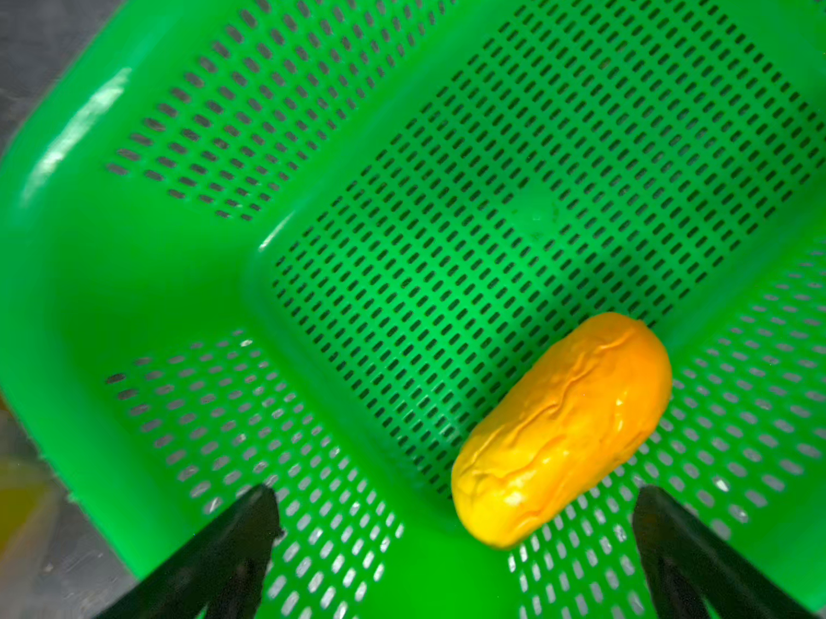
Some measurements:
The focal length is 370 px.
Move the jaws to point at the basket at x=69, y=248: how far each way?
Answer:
Left 5.4 inches, up 1.7 inches
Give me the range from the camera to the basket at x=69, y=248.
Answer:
5.0 inches
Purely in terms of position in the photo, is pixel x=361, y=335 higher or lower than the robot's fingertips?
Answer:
Higher
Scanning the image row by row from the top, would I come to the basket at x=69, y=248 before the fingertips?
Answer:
Yes
